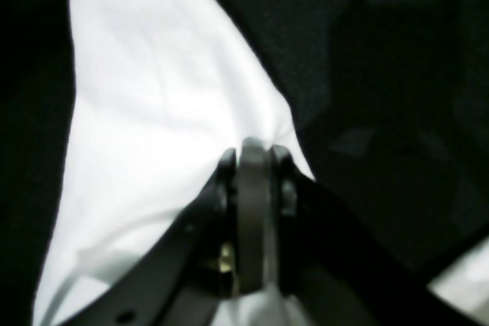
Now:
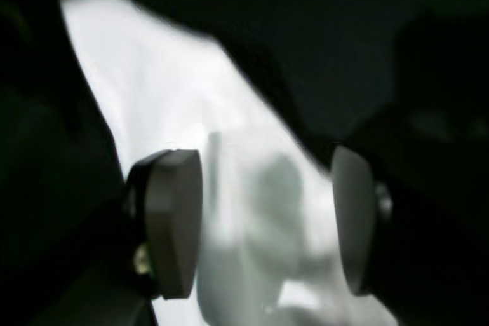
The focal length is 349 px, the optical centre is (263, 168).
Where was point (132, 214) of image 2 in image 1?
on the gripper
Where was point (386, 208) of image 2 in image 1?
on the gripper
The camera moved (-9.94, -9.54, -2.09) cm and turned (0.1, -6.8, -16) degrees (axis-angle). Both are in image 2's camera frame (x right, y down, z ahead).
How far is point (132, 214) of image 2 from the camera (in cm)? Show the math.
Match in image 1: it moves with the camera, so can't triangulate
Depth ≈ 7.6 cm
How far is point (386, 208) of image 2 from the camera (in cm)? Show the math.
Match in image 1: it moves with the camera, so can't triangulate
Depth ≈ 7.3 cm
